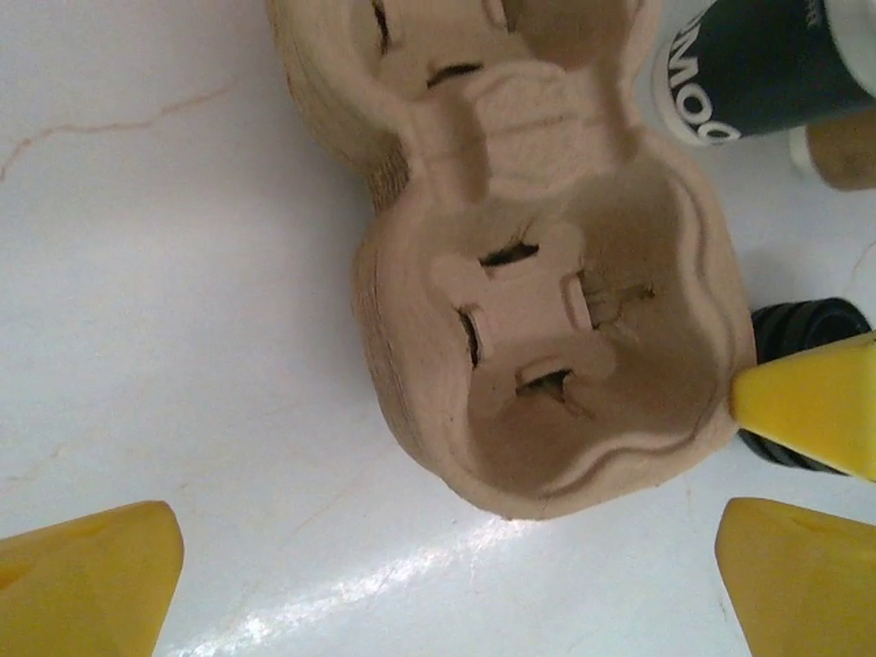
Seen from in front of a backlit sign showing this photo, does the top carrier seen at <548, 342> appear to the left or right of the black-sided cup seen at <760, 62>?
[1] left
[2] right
1
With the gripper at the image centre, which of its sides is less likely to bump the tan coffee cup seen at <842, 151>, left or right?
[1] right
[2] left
2
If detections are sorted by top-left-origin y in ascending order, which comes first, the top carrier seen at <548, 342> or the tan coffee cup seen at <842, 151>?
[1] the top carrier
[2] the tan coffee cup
2
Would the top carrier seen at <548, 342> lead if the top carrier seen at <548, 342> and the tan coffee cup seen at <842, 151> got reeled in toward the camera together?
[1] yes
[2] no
1
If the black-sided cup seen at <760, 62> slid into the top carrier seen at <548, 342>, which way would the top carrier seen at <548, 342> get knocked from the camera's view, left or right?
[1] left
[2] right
1
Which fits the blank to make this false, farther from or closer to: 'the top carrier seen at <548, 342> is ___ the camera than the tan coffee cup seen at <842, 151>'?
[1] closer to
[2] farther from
2
